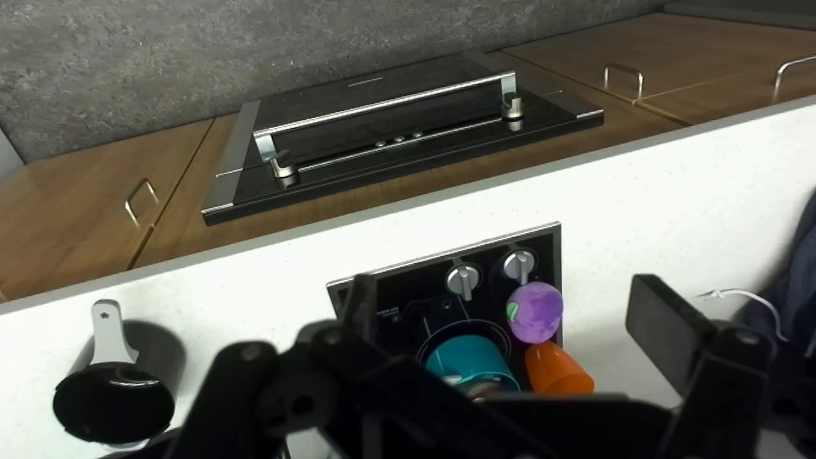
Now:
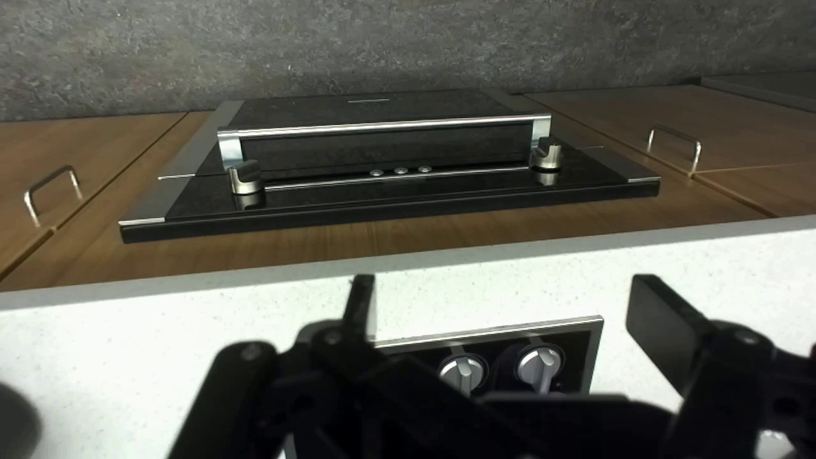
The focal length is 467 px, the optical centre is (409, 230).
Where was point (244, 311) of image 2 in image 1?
[305, 254]
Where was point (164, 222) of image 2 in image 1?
[233, 206]
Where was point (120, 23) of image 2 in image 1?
[143, 50]
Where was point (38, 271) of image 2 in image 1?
[157, 253]
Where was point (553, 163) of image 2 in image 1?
[517, 112]
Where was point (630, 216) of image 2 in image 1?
[577, 144]
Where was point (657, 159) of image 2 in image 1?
[609, 93]
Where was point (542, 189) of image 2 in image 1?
[509, 135]
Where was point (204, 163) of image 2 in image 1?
[246, 158]
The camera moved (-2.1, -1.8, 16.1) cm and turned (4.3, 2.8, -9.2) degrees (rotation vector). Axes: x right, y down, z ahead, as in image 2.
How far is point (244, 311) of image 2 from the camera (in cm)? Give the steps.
In image 1: (305, 254)
Lens distortion: small
Corrected for the turn = (305, 254) rotated by (-4.3, -2.8, 9.2) degrees = (275, 271)
Disparity in y = 271 − 311 = -40 px
Pixels from centre = 271 − 230 = 41 px
Depth = (focal length × move down − pixels from centre × move ahead) ÷ disparity = (467 × (-1.8) − 41 × 16.1) ÷ (-40) = (-840.6 − 660.1) ÷ (-40) = -1500.7 ÷ (-40) = 37.5 cm
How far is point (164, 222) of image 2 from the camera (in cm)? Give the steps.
In image 1: (233, 206)
Lens distortion: small
Corrected for the turn = (233, 206) rotated by (-4.3, -2.8, 9.2) degrees = (211, 211)
Disparity in x = 211 − 164 = 47 px
Pixels from centre = 211 − 409 = -198 px
Depth = (focal length × move right − pixels from centre × move ahead) ÷ disparity = (467 × (-2.1) − (-198) × 16.1) ÷ 47 = (-980.7 − (-3187.8)) ÷ 47 = 2207.1 ÷ 47 = 47.0 cm
